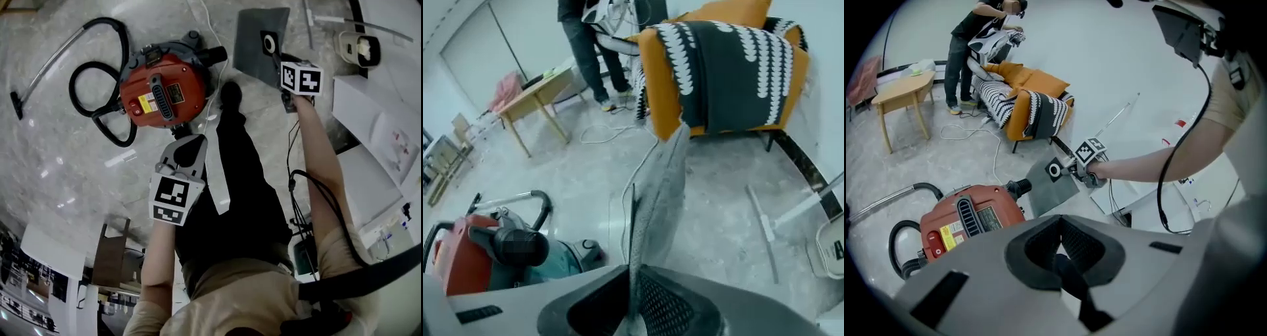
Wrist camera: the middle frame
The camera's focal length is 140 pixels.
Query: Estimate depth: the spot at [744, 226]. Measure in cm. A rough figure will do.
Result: Roughly 44 centimeters from the viewpoint.
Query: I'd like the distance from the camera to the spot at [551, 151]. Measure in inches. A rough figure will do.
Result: Approximately 43 inches.
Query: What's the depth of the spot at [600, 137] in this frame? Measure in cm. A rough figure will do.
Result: Approximately 104 centimeters.
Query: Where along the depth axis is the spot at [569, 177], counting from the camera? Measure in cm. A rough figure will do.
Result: About 82 centimeters from the camera.
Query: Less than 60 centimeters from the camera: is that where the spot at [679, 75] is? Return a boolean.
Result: true
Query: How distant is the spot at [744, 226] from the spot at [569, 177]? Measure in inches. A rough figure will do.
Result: roughly 35 inches
